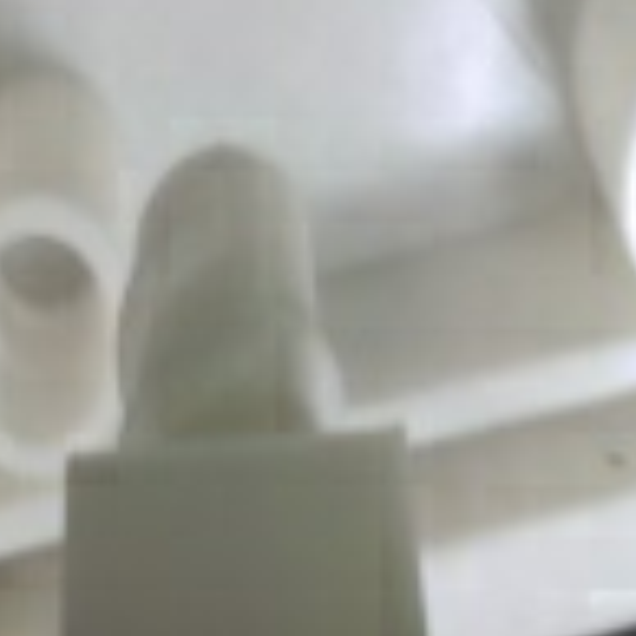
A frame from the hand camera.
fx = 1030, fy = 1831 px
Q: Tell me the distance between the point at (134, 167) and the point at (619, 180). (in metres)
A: 0.085 metres
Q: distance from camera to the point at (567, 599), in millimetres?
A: 213 millimetres
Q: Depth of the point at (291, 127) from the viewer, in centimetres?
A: 19.6 centimetres
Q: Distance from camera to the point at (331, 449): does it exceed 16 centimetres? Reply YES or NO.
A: NO
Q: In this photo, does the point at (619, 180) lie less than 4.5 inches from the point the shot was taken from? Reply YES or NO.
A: NO
